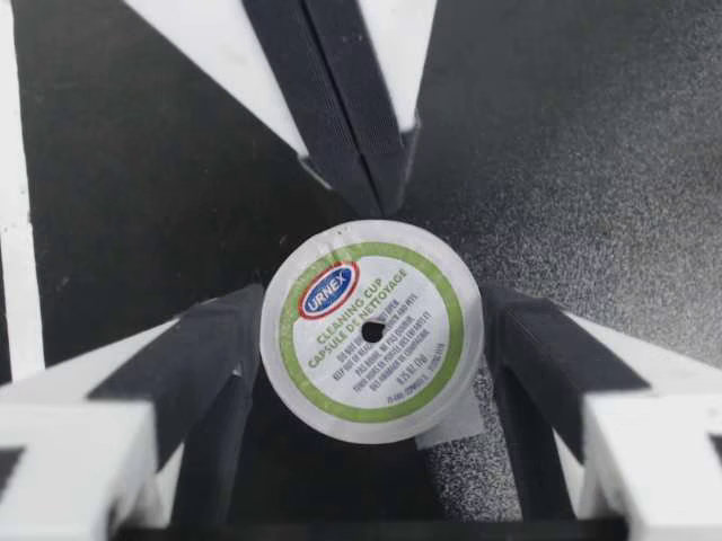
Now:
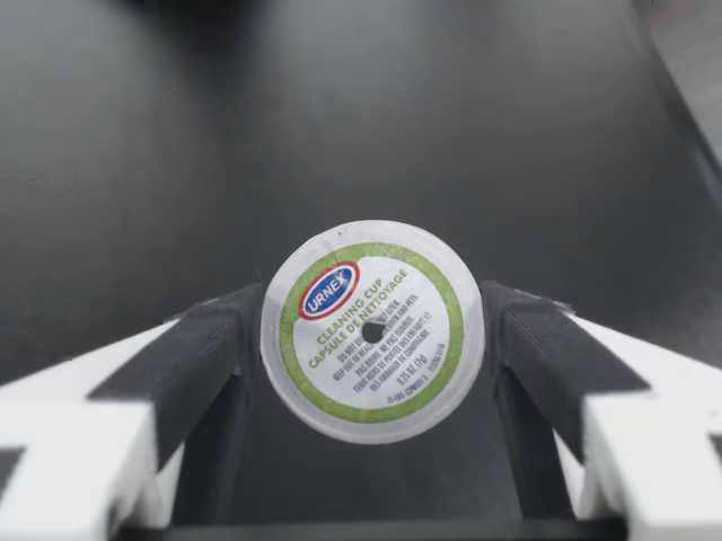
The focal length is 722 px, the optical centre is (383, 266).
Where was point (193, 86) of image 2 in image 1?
out of view
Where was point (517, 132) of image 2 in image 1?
out of view
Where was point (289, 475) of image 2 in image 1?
[186, 197]
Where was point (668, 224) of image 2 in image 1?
out of view
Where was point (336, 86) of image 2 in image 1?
out of view
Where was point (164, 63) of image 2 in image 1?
out of view
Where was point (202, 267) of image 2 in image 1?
out of view
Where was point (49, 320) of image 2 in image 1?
out of view
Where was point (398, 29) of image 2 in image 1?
out of view
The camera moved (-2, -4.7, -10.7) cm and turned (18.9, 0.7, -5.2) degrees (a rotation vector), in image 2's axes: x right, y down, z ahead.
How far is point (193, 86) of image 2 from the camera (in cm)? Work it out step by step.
In image 1: out of view, so can't triangulate
Depth by eye ≈ 44.2 cm
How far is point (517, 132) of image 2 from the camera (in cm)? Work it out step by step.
In image 1: out of view, so can't triangulate
Depth by eye ≈ 43.5 cm
